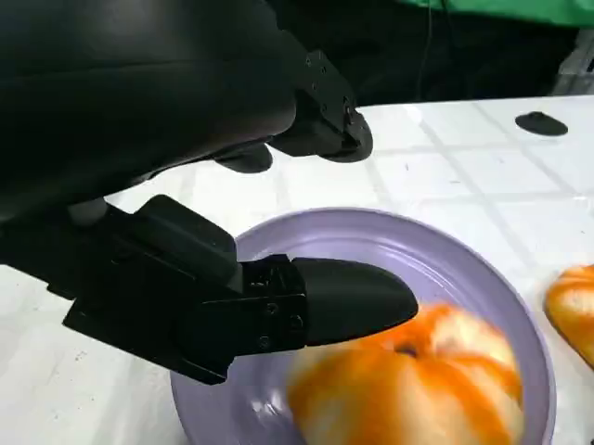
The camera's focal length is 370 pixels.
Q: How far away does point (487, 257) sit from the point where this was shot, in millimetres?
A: ~275 mm
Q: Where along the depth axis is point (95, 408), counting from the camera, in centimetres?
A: ~19.2 cm
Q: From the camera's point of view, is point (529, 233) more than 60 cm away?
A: no
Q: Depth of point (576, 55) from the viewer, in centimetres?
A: ~66.7 cm
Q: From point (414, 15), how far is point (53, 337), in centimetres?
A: ~68.0 cm
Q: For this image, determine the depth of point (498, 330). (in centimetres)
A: ~20.8 cm
